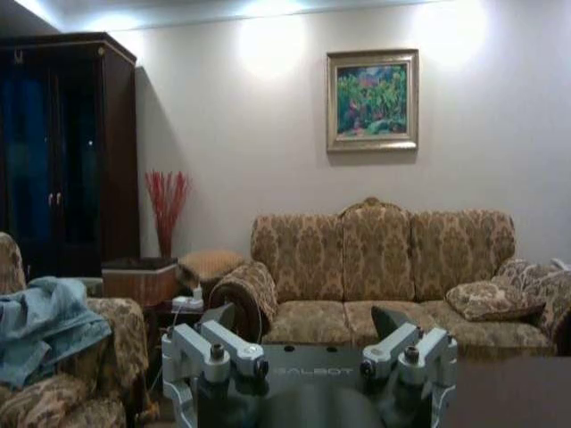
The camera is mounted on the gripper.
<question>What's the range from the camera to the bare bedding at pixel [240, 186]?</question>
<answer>no bare bedding in this image</answer>
